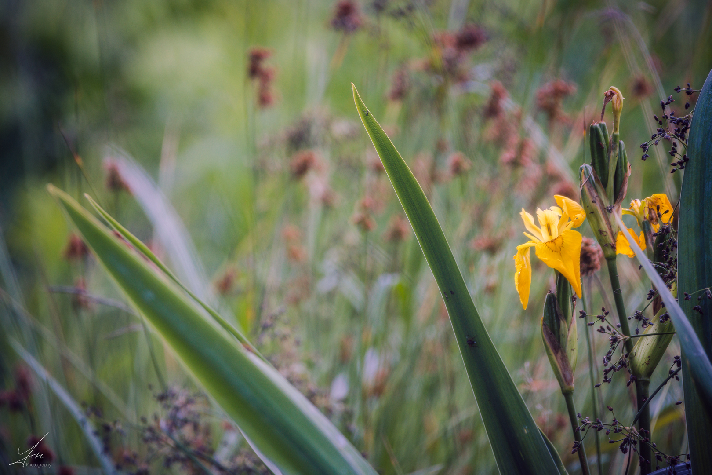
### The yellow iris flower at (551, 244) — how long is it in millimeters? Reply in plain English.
The real-world length of the yellow iris flower at (551, 244) comes to approximately 75 millimeters.

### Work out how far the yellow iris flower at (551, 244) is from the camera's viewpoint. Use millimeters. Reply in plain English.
The yellow iris flower at (551, 244) lies at roughly 282 millimeters from the camera.

